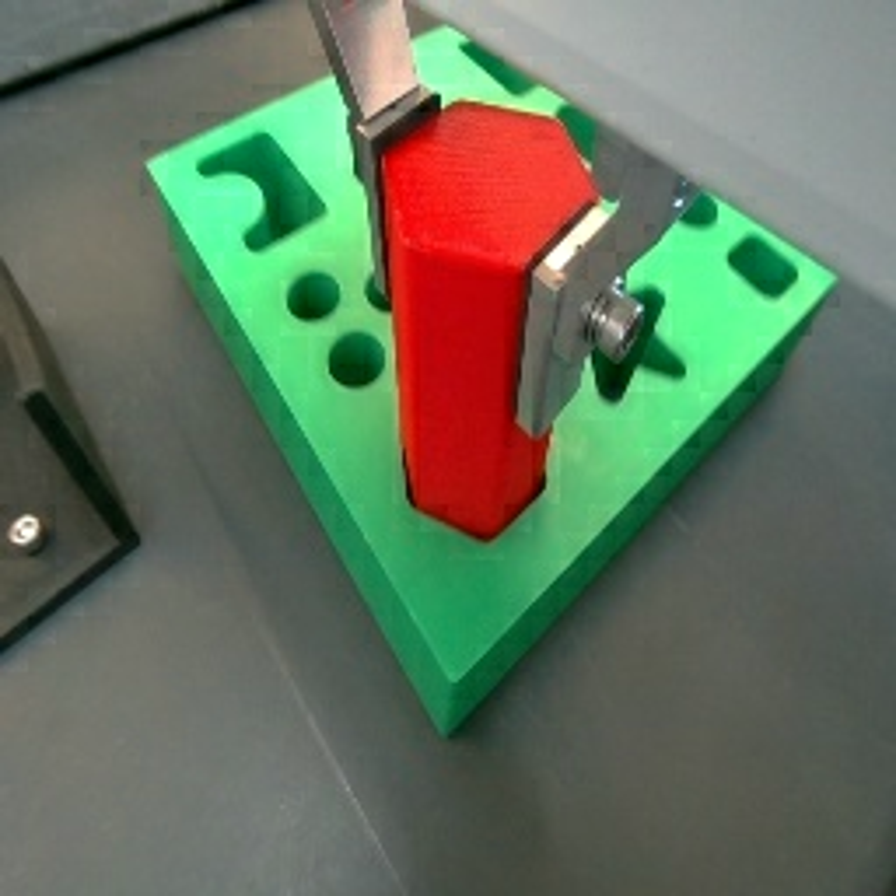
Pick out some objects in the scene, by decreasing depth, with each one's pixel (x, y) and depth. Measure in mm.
black plastic part: [50, 467]; 230 mm
green shape sorting board: [281, 288]; 220 mm

